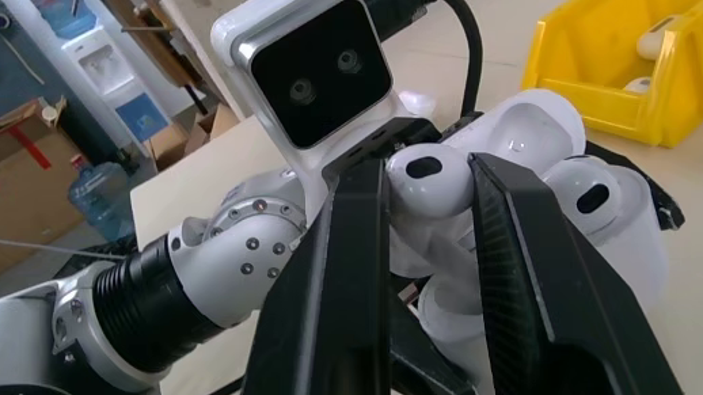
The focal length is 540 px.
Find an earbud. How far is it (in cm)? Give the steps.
Position in the image: (428, 173)
Opposite edges: (423, 144), (438, 219)
Size in the image = √((438 − 423)² + (219 − 144)²) = 76 px
Real size ≈ 1.5 cm
Depth = focal length × real size / size in the image = 540 × 1.5 / 76 = 10.7 cm
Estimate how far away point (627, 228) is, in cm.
11.1
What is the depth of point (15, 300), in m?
0.257
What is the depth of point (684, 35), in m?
0.314
